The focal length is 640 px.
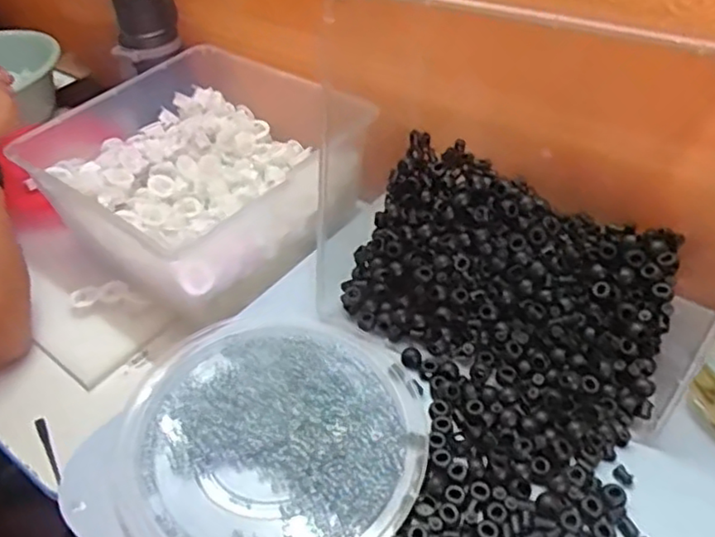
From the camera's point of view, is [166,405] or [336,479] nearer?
[336,479]

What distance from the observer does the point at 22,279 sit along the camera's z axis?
2.160 feet

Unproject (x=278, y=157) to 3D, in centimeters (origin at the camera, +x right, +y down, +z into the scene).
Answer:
(-10.1, -14.3, 81.3)

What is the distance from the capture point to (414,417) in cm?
51.9

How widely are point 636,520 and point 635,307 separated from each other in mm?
167

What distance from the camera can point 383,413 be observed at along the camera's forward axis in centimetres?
51.6

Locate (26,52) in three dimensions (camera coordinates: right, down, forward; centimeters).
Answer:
(-60.7, -39.5, 114.8)

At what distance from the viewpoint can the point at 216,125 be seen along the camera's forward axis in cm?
83.6

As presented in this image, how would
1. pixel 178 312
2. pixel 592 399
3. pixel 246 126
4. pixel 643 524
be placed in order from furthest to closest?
pixel 246 126 > pixel 178 312 > pixel 592 399 > pixel 643 524

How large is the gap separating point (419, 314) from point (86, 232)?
416mm

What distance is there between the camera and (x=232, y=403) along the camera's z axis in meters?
0.524

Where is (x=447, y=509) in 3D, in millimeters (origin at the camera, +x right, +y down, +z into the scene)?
(65, 174, 463)

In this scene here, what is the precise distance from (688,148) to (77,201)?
1.931ft

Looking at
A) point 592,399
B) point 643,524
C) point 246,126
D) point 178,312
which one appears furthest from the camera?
point 246,126

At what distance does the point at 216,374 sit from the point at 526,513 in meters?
0.274

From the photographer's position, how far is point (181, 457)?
19.41 inches

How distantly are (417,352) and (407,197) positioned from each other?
0.151 meters

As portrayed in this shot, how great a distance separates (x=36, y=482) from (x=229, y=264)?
0.266m

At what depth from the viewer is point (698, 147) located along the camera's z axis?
53.9 centimetres

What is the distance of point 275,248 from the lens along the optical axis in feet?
2.222

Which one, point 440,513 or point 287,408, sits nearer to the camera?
point 440,513

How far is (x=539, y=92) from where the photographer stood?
624 mm
